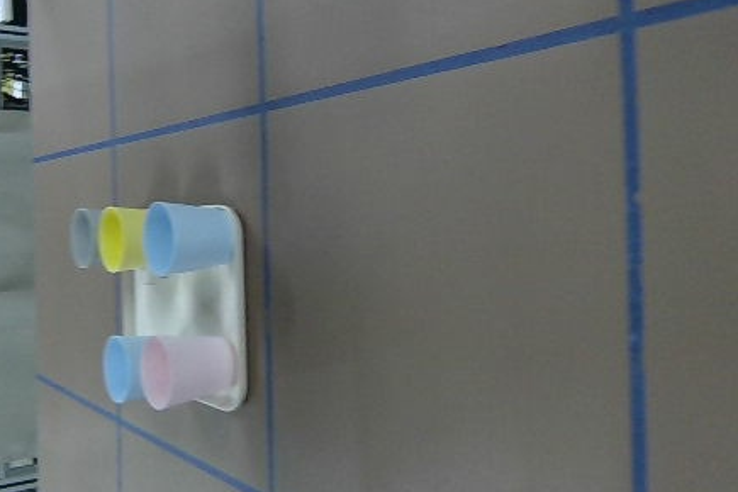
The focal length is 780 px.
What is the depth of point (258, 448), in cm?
80.7
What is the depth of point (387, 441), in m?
0.638
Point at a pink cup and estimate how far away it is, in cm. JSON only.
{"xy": [185, 370], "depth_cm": 79.0}
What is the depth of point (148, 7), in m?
1.021
